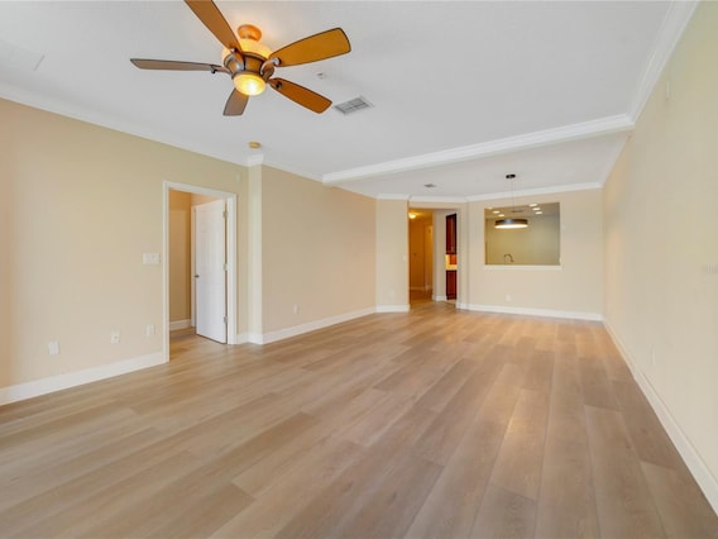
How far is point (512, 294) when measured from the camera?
7093 mm

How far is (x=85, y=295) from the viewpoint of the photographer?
2.97 meters

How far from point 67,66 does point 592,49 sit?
12.7 ft

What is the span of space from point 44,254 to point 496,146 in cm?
491

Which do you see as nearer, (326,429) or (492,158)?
(326,429)

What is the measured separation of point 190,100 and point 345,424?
310 cm

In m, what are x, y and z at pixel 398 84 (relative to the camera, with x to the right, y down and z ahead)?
(0.33, -1.56, 2.69)

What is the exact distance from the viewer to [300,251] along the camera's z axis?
513cm

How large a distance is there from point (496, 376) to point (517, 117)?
2647 millimetres

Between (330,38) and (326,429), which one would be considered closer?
(330,38)

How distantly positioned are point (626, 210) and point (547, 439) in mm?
2960

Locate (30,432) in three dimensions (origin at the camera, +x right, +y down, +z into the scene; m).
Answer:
(-2.34, 1.15, 2.12)

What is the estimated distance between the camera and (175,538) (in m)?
1.32

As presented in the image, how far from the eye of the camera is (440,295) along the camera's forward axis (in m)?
9.04

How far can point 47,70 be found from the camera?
2.34 metres

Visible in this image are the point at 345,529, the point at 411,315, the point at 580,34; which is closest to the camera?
the point at 345,529

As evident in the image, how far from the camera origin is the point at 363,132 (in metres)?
3.67

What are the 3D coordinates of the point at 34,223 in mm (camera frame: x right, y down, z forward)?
(-2903, -413, 2668)

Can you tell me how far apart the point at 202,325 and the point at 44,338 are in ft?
7.33

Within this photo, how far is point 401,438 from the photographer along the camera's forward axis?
84.6 inches

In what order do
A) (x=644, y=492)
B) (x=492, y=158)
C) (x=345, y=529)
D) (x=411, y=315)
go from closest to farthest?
(x=345, y=529)
(x=644, y=492)
(x=492, y=158)
(x=411, y=315)

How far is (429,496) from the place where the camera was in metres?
1.63

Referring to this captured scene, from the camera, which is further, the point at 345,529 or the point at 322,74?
the point at 322,74
